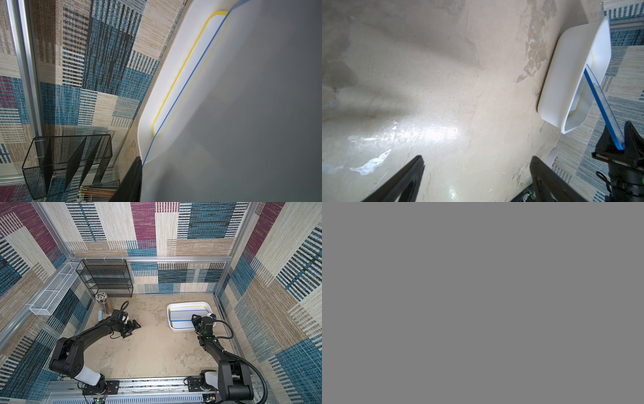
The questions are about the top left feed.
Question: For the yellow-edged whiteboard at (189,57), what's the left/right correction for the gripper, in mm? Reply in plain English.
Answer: Relative to the jaws, the side-to-side position of the yellow-edged whiteboard at (189,57) is 68 millimetres right.

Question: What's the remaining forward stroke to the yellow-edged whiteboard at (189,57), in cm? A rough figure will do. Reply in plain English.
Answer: The yellow-edged whiteboard at (189,57) lies ahead of the gripper tips, along the gripper axis, by 21 centimetres.

